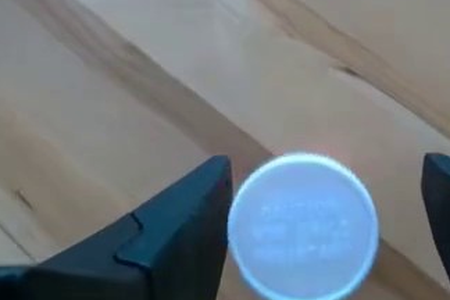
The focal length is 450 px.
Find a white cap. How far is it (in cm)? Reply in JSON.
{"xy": [303, 224], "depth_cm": 7.9}
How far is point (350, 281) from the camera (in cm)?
7.7
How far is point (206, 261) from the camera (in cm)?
8.2
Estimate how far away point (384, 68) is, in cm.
14.2
